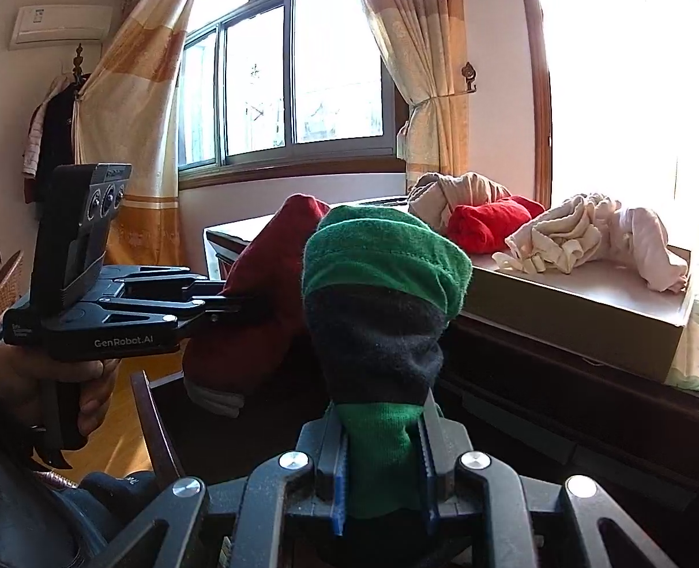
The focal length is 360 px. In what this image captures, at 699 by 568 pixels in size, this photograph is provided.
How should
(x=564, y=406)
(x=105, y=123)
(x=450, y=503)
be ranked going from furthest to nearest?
(x=105, y=123)
(x=564, y=406)
(x=450, y=503)

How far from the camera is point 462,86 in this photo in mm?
1068

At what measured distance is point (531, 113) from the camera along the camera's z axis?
1013 mm

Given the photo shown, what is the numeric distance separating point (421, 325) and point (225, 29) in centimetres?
226.6

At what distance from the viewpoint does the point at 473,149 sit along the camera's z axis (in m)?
1.157

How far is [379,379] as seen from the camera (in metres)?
0.093

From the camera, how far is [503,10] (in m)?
0.902

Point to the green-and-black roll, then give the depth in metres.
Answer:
[381, 307], 0.096 metres

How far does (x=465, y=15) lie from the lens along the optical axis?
0.972 metres

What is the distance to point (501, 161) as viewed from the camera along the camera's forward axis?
3.692ft

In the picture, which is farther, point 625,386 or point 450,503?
point 625,386

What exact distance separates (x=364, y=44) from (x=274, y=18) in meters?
0.623

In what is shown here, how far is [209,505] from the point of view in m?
0.065

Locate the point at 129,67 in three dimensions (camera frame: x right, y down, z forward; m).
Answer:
(-1.194, -1.155, 1.346)

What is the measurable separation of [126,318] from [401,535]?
0.553 feet

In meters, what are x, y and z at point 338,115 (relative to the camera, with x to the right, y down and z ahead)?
(-0.058, -0.743, 1.439)

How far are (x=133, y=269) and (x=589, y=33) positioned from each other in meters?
1.529

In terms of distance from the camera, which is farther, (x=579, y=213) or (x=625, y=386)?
(x=579, y=213)
